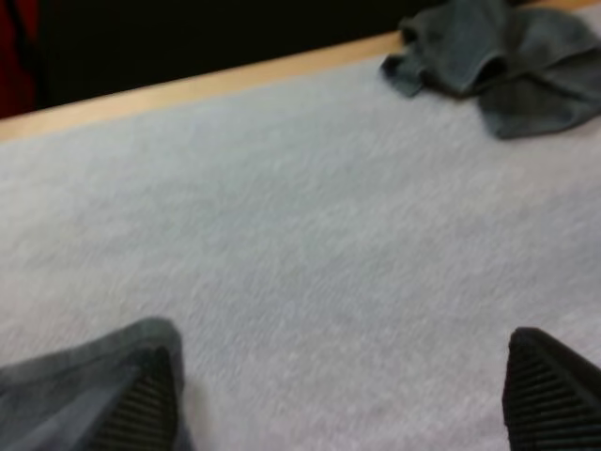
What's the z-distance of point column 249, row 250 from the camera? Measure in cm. About 47.3 cm from the camera.
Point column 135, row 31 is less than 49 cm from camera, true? no
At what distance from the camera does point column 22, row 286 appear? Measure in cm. 46.0 cm, roughly.
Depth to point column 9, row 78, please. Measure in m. 1.142 m or so.
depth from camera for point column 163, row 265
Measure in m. 0.467 m or so.
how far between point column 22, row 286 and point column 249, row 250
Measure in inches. About 7.2 in.
